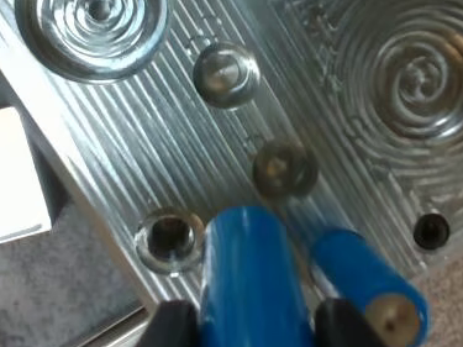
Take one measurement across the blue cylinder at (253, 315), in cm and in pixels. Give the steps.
Real size ≈ 1.5 cm
Opposite edges: (200, 315), (308, 315)
Size in pixels = 308 − 200 = 108 px
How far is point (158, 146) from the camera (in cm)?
20.3
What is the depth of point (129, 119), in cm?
20.2
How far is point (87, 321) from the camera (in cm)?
26.6
